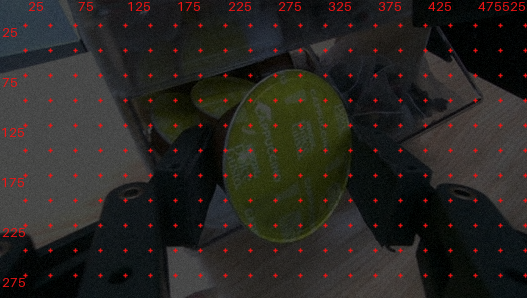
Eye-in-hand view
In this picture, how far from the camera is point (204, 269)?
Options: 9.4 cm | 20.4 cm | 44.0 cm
20.4 cm

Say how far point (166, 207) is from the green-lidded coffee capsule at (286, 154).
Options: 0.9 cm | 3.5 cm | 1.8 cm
3.5 cm

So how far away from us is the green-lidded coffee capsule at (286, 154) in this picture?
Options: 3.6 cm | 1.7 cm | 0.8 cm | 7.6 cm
7.6 cm

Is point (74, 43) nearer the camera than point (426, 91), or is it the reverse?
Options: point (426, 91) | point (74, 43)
point (426, 91)

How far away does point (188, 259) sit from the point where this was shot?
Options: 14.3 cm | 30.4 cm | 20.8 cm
20.8 cm

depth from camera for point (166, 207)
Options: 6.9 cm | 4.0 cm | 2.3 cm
6.9 cm

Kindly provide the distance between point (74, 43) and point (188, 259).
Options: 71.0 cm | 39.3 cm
39.3 cm

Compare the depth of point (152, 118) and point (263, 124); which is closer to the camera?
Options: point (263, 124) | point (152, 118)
point (263, 124)

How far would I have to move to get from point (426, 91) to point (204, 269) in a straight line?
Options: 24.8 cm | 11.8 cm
24.8 cm

